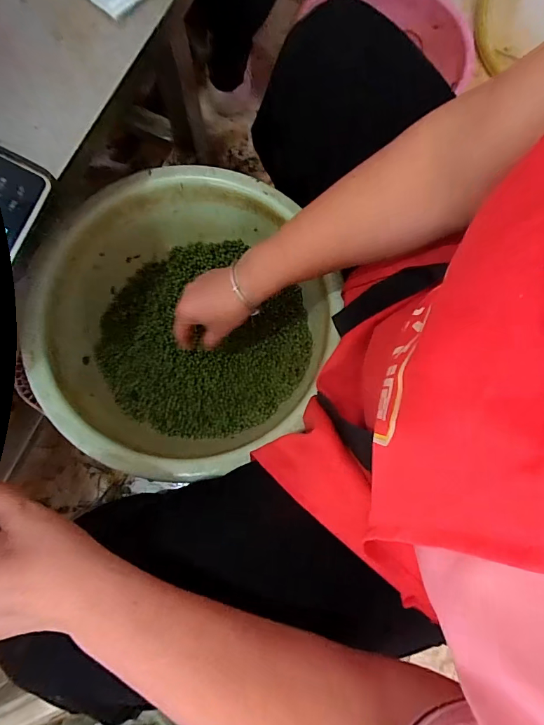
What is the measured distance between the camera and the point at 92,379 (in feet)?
1.815

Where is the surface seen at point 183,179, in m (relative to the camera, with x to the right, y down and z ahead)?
(-0.115, -0.236, 0.519)

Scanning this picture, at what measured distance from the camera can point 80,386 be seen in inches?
20.43

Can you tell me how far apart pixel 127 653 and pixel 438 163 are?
37.4cm

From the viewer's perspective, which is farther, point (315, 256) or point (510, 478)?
point (315, 256)

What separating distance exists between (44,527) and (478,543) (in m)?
0.250

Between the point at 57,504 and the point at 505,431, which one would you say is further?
the point at 57,504

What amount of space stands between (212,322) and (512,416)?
323mm

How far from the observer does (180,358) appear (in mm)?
575

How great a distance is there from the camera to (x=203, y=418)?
22.00 inches

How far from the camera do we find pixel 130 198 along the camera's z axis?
52.5 cm

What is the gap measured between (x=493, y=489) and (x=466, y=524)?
0.062ft

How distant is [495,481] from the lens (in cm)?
16.1

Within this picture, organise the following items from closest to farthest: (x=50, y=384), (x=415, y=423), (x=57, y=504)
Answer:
(x=415, y=423)
(x=50, y=384)
(x=57, y=504)

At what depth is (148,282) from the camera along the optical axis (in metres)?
0.610

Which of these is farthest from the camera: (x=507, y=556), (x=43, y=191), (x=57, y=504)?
(x=57, y=504)

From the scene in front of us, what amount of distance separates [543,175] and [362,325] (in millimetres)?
248

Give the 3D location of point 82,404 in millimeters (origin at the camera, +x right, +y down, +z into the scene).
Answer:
(-235, 52, 497)

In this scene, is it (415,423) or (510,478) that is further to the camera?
(415,423)

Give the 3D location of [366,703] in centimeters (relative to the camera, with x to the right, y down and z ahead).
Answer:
(5.1, 18.5, 21.8)

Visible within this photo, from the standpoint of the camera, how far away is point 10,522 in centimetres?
25.5

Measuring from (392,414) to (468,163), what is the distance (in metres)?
0.193

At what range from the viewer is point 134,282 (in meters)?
0.615
